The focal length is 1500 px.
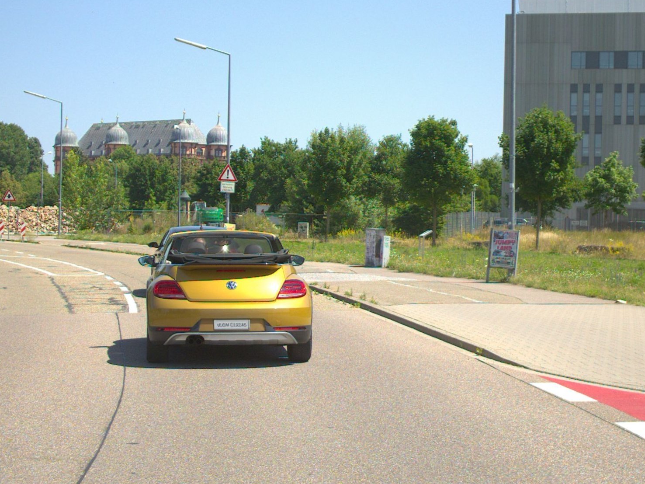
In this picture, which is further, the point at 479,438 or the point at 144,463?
the point at 479,438

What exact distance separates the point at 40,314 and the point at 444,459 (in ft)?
52.9

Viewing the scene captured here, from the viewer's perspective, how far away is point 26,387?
14065 millimetres

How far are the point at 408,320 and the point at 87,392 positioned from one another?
9874mm

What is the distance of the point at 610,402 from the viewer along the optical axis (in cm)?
1311

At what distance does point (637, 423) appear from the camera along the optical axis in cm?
1174

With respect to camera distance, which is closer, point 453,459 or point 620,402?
point 453,459

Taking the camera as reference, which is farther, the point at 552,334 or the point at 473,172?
the point at 473,172

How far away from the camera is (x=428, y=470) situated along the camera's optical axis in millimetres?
9538

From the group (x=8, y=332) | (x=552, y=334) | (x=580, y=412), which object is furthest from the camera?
(x=8, y=332)

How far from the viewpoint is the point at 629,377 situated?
14919mm

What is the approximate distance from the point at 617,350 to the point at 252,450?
7786mm

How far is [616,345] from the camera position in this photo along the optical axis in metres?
17.6

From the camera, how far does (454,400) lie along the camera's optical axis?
13110mm

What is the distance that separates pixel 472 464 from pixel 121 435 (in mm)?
2790

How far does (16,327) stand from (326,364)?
7.55 metres

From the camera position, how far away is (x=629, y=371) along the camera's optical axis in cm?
1533

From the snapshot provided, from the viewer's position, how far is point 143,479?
911 cm

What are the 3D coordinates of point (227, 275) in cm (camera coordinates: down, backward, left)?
(34, -1543, 97)

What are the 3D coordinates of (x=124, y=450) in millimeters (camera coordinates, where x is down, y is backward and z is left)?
(1428, -10318, 1363)

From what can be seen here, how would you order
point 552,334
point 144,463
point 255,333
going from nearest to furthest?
point 144,463 → point 255,333 → point 552,334

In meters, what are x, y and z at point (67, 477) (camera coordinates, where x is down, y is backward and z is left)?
(1.44, -9.23, 1.57)

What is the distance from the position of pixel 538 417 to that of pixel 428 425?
1011 mm
